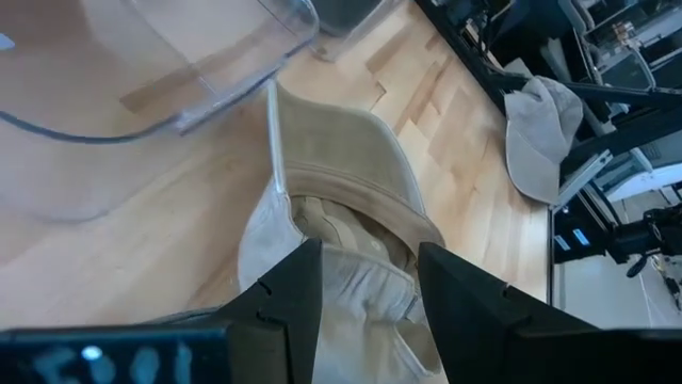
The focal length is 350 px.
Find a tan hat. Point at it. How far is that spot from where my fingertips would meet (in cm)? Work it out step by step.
Where the fingertips would meet: at (375, 257), depth ~ 11.0 cm
Tan hat: at (544, 107), depth ~ 59.0 cm
Forward = object depth - fingertip depth = 59.0 - 11.0 = 48.0 cm
Right of the fingertips ~ 33.5 cm
Down from the fingertips ~ -17.3 cm
Total distance = sqrt(forward**2 + right**2 + down**2) = sqrt(48.0**2 + 33.5**2 + (-17.3)**2) = 61.0 cm
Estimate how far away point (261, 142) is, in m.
0.29
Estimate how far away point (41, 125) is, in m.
0.20
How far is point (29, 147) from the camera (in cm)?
19.0
